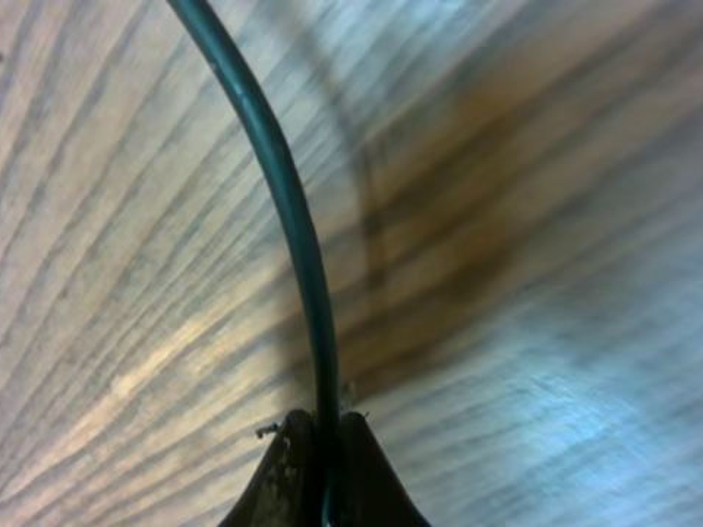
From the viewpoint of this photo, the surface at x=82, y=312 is 0.118 metres away.
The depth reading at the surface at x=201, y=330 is 0.111 metres.
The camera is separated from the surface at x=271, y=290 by 0.102 metres.
